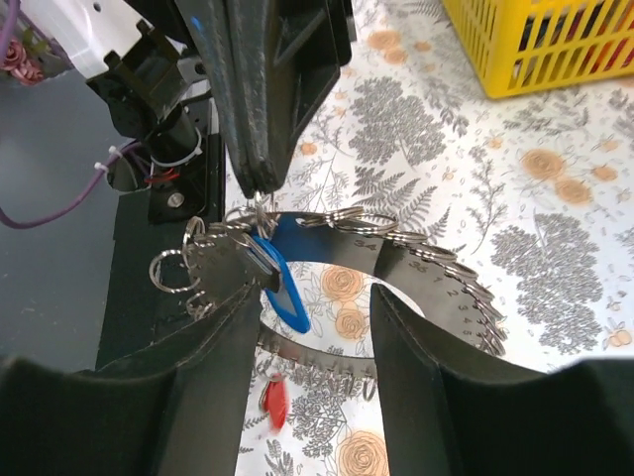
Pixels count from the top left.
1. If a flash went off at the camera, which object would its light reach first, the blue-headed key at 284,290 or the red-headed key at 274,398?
the blue-headed key
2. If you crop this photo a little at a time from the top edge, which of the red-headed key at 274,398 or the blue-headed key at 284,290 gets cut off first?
the blue-headed key
